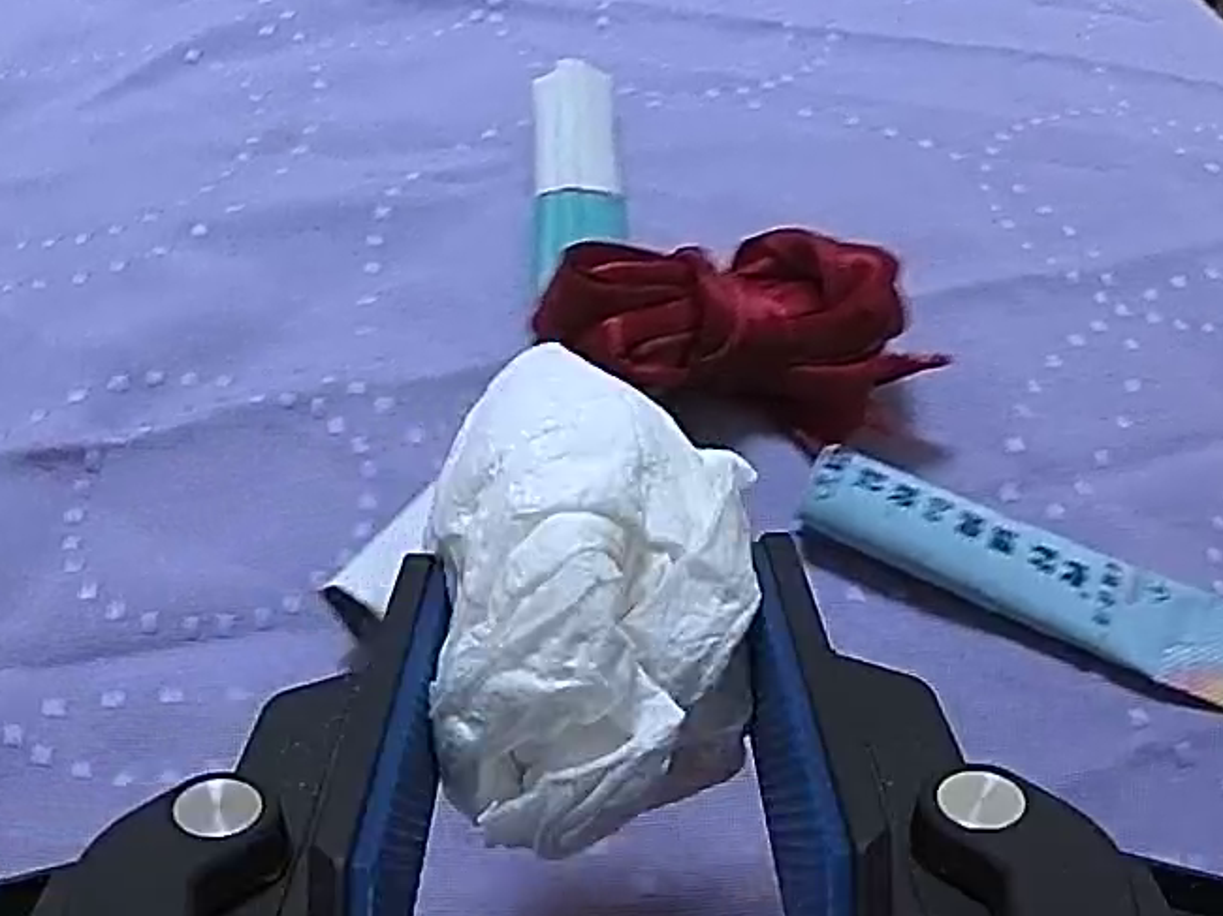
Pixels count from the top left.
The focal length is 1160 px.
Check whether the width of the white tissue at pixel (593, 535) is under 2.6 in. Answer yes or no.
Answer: Yes
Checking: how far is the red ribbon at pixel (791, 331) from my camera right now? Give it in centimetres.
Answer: About 20.4 cm
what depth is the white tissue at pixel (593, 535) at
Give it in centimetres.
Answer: About 10.1 cm
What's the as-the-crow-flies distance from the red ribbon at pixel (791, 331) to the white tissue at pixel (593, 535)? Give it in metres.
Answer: About 0.110 m
